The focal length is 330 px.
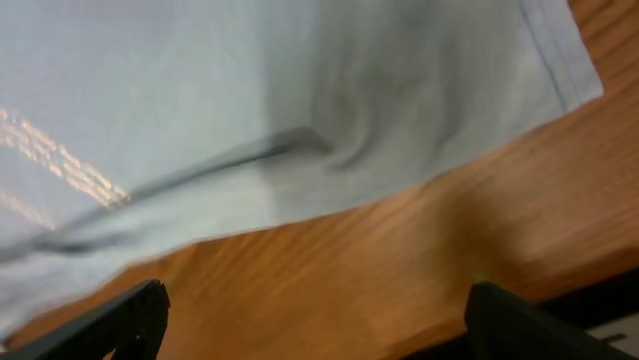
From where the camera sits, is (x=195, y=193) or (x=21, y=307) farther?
(x=21, y=307)

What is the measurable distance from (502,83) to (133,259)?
27.0 centimetres

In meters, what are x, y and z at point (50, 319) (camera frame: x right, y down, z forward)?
(-0.253, 0.133, 0.305)

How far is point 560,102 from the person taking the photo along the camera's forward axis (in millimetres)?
155

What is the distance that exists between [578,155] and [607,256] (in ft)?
0.272

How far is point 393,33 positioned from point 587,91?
0.096m

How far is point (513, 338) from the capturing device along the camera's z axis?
0.245ft

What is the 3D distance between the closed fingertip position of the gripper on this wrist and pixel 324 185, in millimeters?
104

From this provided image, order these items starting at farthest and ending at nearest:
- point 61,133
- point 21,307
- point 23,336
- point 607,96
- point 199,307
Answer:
point 23,336 > point 21,307 > point 199,307 > point 61,133 > point 607,96

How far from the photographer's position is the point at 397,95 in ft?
0.529

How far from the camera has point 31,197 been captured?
8.75 inches

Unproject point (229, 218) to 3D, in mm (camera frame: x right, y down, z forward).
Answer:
(-58, 26, 215)

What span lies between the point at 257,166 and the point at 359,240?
8.3 centimetres

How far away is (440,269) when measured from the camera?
222 mm

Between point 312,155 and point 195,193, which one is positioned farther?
point 195,193

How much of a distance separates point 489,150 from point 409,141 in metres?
0.043

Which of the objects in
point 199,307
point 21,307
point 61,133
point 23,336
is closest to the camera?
point 61,133

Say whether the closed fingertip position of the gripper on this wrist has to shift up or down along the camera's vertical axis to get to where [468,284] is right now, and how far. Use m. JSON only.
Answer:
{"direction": "down", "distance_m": 0.039}

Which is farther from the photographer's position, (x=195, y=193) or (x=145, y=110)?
(x=195, y=193)

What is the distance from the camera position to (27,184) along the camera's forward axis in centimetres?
21.6

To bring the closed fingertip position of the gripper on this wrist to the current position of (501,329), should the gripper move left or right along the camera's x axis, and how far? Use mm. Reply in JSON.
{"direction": "right", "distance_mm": 45}

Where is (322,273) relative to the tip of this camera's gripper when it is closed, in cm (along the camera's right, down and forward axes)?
(0.5, 3.4, 14.0)

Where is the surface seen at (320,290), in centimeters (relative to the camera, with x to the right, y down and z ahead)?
(0.3, 8.4, 24.5)

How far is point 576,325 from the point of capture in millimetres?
216

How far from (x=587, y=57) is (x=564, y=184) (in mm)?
69

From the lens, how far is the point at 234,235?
0.223m

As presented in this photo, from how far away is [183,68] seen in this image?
0.164 m
